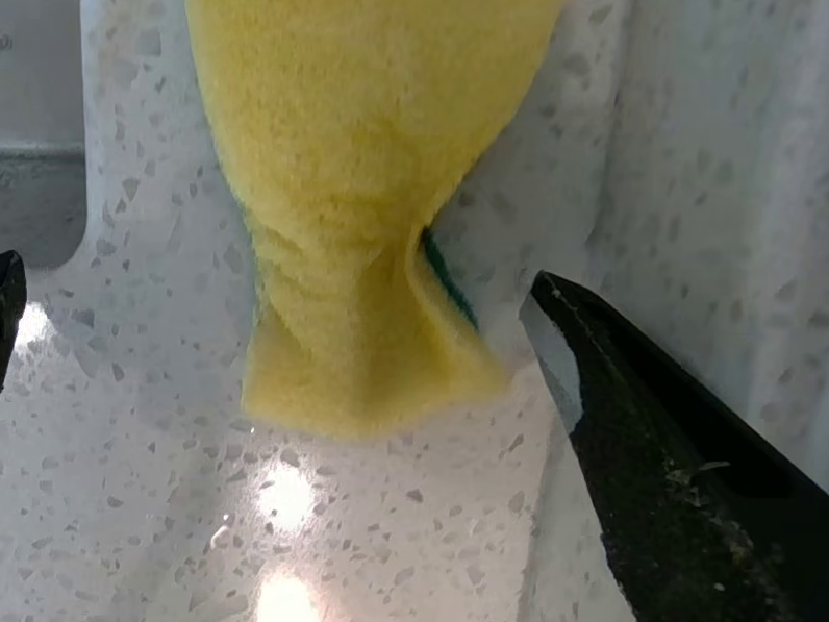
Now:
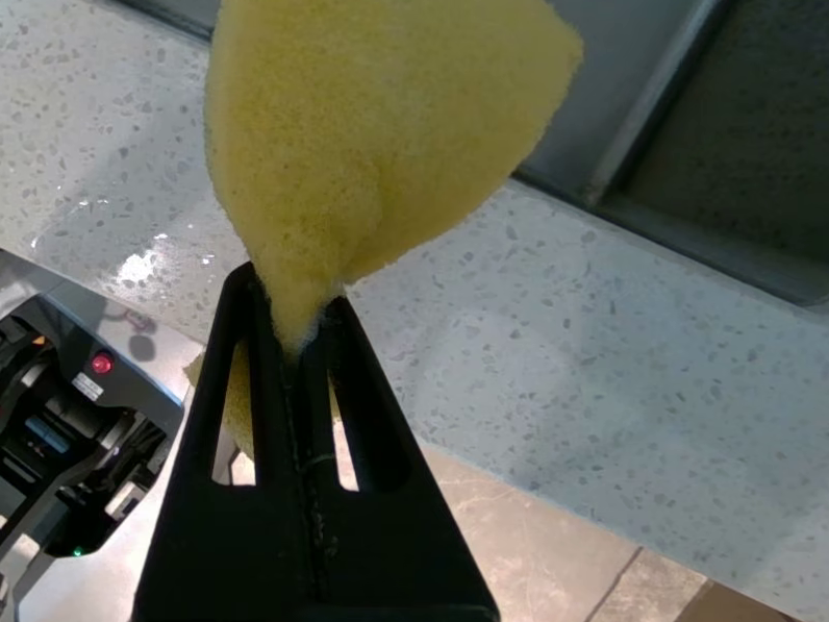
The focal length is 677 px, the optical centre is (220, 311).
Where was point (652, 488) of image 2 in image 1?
out of view
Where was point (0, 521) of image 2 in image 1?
out of view
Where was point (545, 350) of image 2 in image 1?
out of view
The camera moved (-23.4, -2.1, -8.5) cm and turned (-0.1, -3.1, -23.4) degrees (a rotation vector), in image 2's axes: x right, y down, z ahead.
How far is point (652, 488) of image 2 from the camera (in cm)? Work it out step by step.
Match in image 1: out of view, so can't triangulate
Depth by eye ≈ 25.1 cm
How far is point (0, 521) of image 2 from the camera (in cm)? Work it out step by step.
Match in image 1: out of view, so can't triangulate
Depth by eye ≈ 89.4 cm
